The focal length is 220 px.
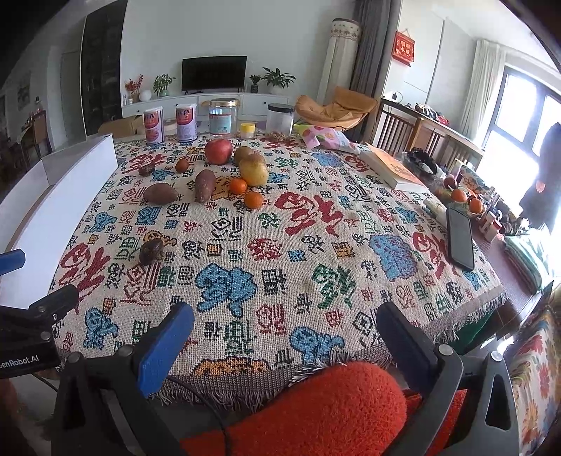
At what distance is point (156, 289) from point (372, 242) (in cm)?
32.9

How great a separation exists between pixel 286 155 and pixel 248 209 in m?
0.269

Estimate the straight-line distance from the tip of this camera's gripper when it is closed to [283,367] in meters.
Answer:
0.107

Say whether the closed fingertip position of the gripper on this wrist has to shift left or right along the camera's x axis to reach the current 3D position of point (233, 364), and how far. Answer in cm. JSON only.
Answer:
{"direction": "left", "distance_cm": 5.0}

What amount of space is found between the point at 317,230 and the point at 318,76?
9.983ft

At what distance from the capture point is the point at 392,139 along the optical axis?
192.1cm

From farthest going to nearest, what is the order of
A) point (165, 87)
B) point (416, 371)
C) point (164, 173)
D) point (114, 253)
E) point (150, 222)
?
1. point (165, 87)
2. point (164, 173)
3. point (150, 222)
4. point (114, 253)
5. point (416, 371)

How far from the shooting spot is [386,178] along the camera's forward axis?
0.527 meters

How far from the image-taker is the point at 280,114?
56.5cm

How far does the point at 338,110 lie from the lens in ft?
6.480

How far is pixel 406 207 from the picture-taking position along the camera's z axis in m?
0.447

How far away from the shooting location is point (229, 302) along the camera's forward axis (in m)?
0.234

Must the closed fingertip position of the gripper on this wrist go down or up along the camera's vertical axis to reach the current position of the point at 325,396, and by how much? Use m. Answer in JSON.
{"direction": "down", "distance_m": 0.093}

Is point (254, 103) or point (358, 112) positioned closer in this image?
point (358, 112)

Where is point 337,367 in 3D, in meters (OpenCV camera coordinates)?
(0.054, 0.125, 0.184)

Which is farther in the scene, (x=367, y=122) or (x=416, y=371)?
(x=367, y=122)

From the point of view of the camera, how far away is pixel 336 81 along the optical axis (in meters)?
2.153

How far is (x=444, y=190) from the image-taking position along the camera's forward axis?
26.71 inches

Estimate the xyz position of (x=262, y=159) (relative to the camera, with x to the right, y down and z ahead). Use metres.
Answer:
(-0.039, -0.152, 0.380)

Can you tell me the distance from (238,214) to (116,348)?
27.1 centimetres

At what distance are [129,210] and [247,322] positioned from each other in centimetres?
30.0

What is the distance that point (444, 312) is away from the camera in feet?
0.826

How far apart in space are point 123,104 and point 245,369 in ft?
11.418

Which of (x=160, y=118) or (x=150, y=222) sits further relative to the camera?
(x=160, y=118)

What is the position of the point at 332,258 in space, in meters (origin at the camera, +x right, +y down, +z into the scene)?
(0.070, 0.024, 0.305)

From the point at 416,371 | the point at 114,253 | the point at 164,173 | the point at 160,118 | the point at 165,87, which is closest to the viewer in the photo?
the point at 416,371

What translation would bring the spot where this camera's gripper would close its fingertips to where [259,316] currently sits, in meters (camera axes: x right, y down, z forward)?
(-0.027, 0.046, 0.098)
